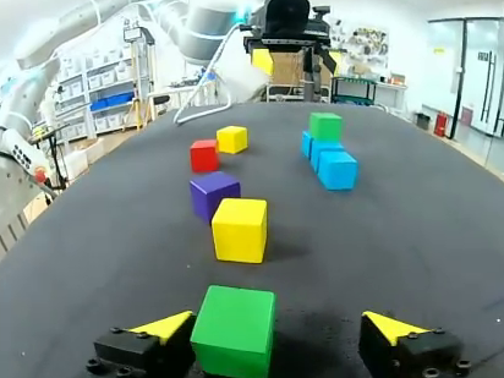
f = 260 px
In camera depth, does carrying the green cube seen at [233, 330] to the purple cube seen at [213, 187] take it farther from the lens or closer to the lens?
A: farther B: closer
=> A
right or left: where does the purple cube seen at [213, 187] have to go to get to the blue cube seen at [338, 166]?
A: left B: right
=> B
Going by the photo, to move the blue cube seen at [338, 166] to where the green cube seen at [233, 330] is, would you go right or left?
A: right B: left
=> B
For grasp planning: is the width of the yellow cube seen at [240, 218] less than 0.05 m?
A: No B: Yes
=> B
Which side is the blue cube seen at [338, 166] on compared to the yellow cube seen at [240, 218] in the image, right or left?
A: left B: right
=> B
